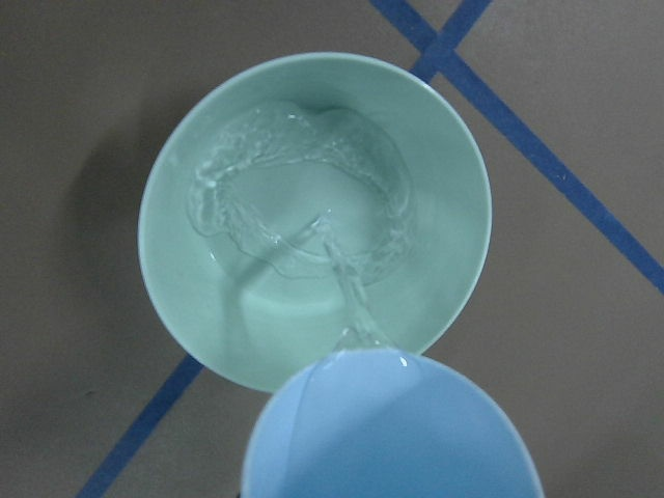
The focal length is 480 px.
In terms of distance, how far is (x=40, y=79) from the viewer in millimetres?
164

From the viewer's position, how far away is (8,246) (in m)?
0.18

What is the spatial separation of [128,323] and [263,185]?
0.08 metres

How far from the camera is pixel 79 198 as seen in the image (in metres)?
0.18

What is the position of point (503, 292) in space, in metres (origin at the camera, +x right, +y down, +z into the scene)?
(0.084, 0.022, 0.234)

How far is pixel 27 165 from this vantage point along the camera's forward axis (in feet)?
0.56

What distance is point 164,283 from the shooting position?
15.7 cm

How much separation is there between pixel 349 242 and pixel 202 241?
60mm

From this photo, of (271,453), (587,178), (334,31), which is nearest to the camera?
(271,453)

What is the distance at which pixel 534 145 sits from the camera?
0.699ft

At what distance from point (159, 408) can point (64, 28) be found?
155mm

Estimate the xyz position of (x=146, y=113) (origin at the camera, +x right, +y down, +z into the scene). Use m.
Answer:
(-0.067, -0.049, 0.174)

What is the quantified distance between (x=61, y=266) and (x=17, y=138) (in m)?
0.05

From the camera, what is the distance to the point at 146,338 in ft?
0.66

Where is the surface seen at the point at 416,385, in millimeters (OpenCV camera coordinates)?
(25, 41, 143)

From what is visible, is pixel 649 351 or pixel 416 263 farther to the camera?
pixel 649 351

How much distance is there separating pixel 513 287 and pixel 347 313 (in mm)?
88

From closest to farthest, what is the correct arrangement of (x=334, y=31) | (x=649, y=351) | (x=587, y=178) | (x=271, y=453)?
(x=271, y=453), (x=334, y=31), (x=587, y=178), (x=649, y=351)

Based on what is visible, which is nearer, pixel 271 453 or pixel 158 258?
pixel 271 453

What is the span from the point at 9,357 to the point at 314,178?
142 millimetres

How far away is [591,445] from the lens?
0.28 meters

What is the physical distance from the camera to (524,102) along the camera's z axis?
0.20 meters

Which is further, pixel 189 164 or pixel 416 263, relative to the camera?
pixel 416 263
